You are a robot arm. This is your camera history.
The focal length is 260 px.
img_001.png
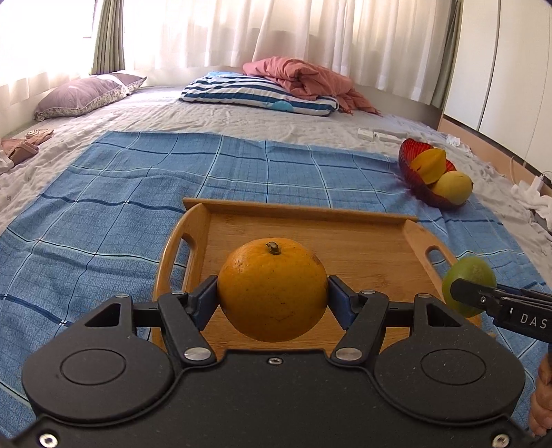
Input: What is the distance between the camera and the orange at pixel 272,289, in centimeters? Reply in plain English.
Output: Looks like 11.8 centimeters.
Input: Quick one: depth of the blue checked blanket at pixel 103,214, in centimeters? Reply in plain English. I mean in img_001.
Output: It's about 32.4 centimeters away.
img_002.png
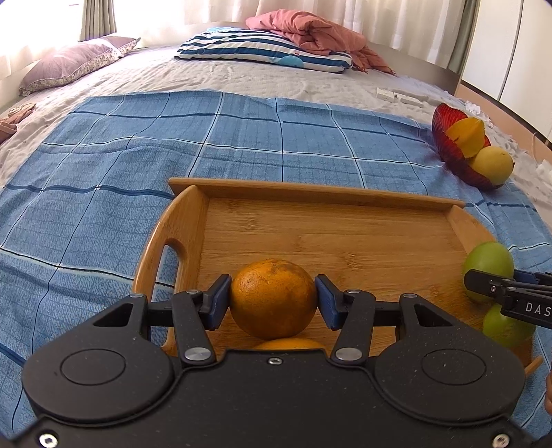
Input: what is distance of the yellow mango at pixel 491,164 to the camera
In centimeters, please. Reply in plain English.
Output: It's roughly 35.2 centimeters from the lens.
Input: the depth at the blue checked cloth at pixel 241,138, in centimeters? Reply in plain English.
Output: It's about 35.5 centimeters away.
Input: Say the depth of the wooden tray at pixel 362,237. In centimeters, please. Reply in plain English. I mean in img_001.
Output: The depth is 35.6 centimeters.
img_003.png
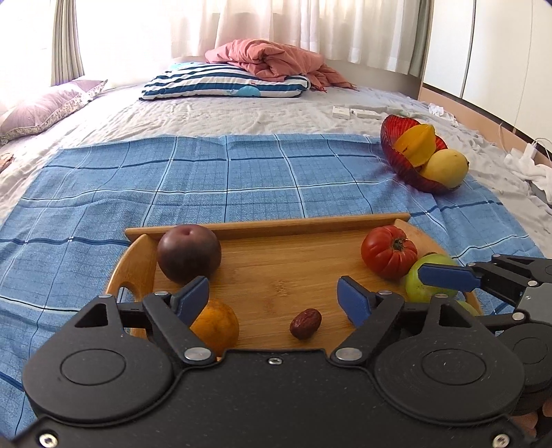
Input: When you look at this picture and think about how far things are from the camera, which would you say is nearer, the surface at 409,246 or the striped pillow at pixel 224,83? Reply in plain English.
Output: That would be the surface at 409,246.
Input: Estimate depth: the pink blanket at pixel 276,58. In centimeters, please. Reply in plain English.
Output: Somewhere near 88.8 centimeters.
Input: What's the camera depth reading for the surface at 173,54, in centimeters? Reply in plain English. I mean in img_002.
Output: It's roughly 93.3 centimeters from the lens.
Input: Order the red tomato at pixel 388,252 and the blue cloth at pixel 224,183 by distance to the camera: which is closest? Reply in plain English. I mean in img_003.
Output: The red tomato is in front.
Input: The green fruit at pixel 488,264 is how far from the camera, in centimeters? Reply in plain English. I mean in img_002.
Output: Estimated at 17.3 centimeters.
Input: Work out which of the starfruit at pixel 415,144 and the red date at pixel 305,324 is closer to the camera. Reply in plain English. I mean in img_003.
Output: The red date, I think.
